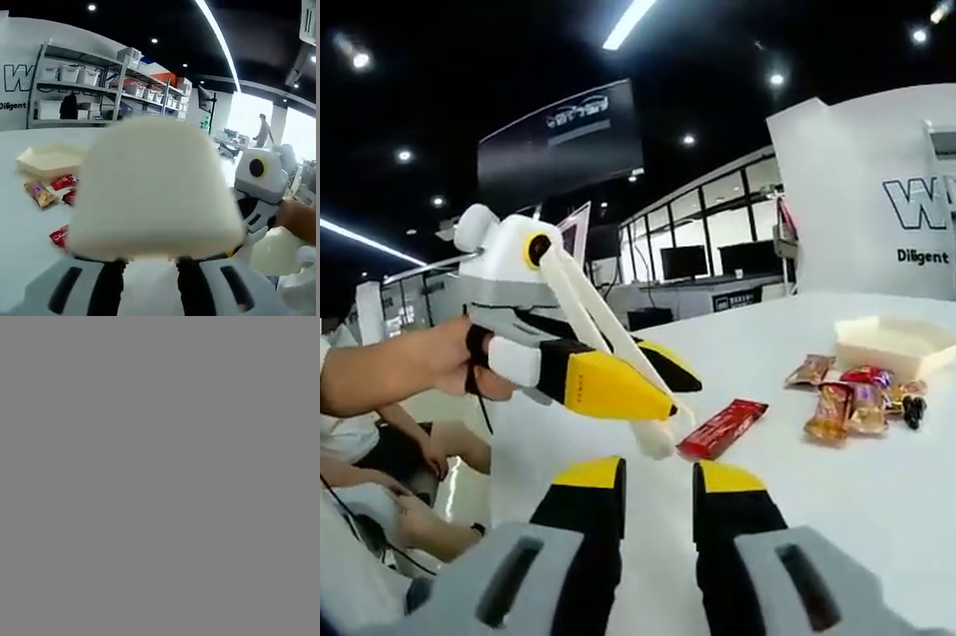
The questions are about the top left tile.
the red packet at <60, 235> compared to pixel <147, 61>, nearer: red packet at <60, 235>
the red packet at <60, 235> to pixel <147, 61> dist (m): 4.25
sensor-to-pixel <77, 171> distance (m): 0.31
depth at the container at <51, 160> (m): 0.34
